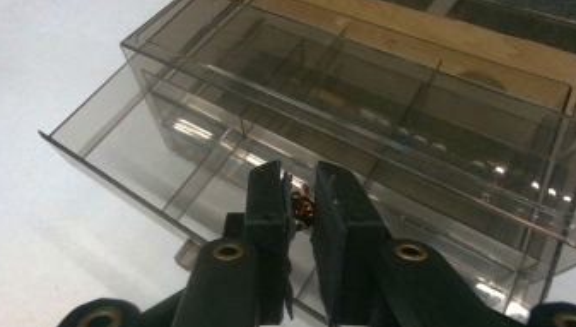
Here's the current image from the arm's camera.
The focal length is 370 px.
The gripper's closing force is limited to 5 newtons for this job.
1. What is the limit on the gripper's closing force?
The closing force is limited to 5 newtons.
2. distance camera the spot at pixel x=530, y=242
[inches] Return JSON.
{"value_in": 6}
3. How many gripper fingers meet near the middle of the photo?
Two
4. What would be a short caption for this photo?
Gripper at a clear plastic organizer
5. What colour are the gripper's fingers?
Black
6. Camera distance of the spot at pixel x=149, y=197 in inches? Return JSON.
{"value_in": 11}
